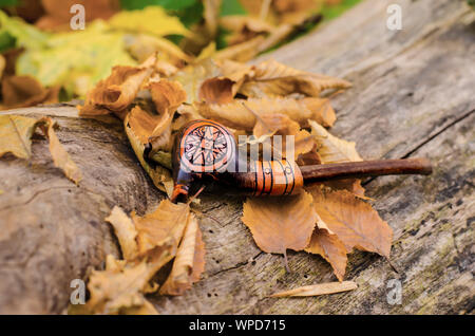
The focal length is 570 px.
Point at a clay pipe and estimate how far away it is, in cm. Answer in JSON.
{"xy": [262, 175], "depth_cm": 28.1}
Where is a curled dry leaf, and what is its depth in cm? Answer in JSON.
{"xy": [267, 107], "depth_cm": 32.1}
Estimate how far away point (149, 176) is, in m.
0.29
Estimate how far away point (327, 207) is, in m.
0.29
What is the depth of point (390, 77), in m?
0.38
